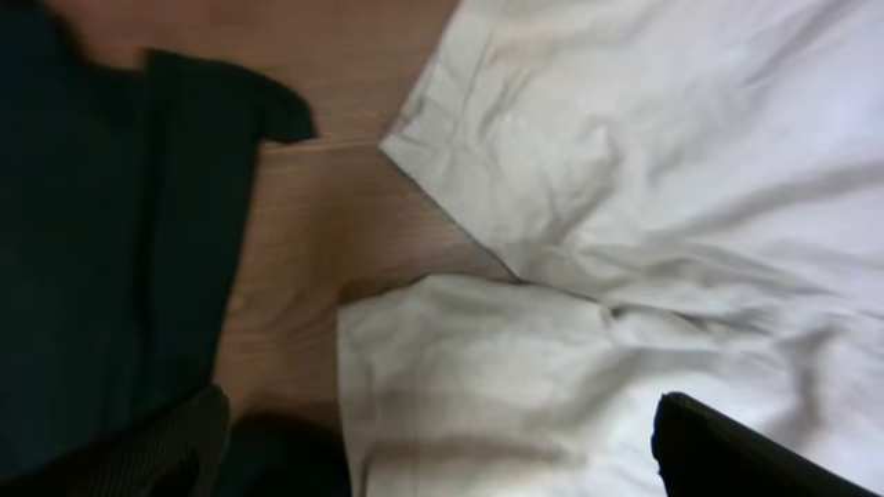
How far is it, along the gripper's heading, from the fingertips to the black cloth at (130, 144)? roughly 204 millimeters
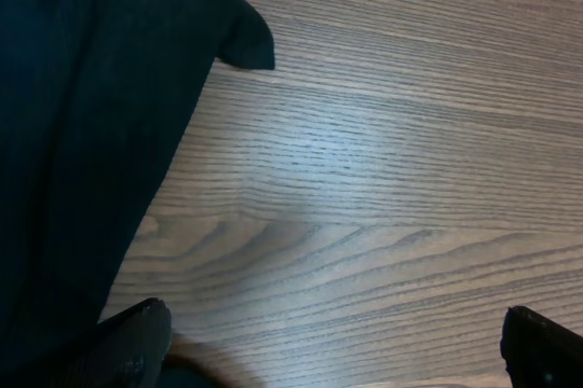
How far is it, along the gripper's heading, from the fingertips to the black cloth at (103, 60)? roughly 127 millimeters
